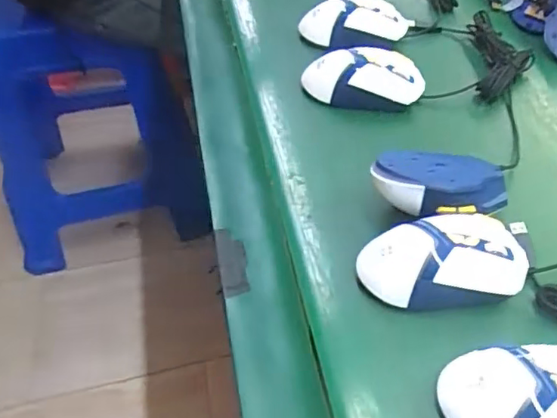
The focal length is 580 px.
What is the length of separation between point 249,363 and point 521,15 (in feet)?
2.01

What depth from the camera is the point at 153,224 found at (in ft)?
5.01

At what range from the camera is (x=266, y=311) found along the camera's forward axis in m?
0.43

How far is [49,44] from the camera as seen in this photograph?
4.015ft

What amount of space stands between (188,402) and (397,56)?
0.86 m

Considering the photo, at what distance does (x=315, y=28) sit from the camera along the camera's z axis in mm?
723

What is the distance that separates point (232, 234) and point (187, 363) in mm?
848

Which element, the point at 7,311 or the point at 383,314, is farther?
the point at 7,311

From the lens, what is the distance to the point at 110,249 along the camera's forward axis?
59.02 inches

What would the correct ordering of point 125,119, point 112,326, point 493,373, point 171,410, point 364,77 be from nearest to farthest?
point 493,373
point 364,77
point 171,410
point 112,326
point 125,119

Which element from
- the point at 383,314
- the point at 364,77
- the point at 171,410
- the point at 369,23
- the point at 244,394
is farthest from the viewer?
the point at 171,410

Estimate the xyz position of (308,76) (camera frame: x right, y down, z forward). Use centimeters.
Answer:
(3.3, -14.1, 61.7)

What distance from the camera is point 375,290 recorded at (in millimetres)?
425

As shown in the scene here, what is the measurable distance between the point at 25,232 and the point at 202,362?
0.60 metres

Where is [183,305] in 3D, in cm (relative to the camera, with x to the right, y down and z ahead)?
(-20.3, 21.3, 138.0)

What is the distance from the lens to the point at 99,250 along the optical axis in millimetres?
1510

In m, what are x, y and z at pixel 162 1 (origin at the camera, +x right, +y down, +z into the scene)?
(-0.206, -0.379, 1.088)

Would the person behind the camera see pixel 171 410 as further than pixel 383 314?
Yes

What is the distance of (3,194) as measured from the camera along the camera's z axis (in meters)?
1.62

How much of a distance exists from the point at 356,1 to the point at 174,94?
0.96m

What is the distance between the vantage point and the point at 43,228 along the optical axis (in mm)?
1496

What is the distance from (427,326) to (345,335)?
58 millimetres

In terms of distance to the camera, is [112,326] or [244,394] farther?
[112,326]
